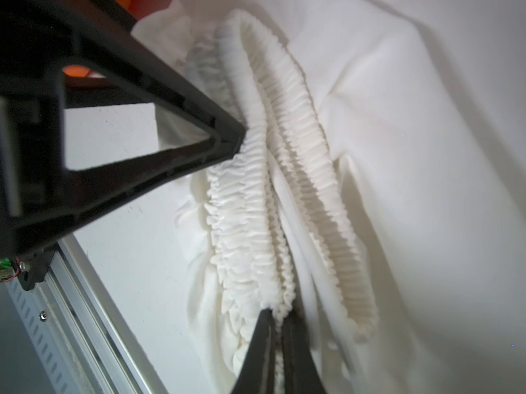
Q: lateral delta fingertips to the gathered waistband at pixel (247, 205)
I need it in centimetres.
A: left: 1.2 cm
Q: My hand camera: how far up or down to the gathered waistband at pixel (247, 205) from my aim?
a: up: 4.0 cm b: down: 4.0 cm
A: a
Q: Given the gripper's current pointing direction, how far ahead of the fingertips is the gathered waistband at pixel (247, 205)?
a: 2.5 cm b: 0.3 cm c: 0.6 cm d: 1.2 cm
A: a
